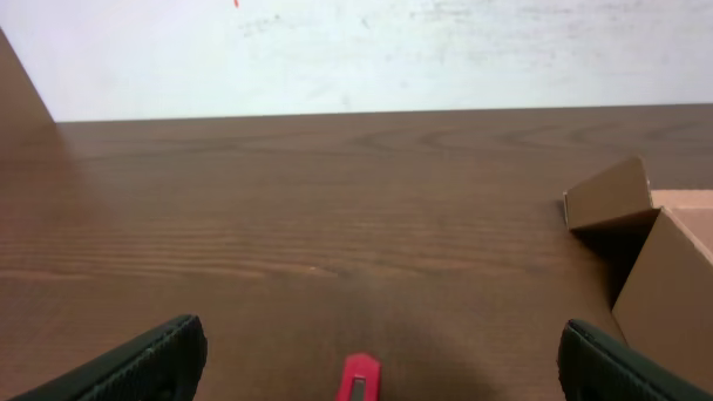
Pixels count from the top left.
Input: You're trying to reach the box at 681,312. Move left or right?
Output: right
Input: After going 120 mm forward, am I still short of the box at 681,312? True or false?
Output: false
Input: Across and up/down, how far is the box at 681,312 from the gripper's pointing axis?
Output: right: 174 mm / down: 79 mm
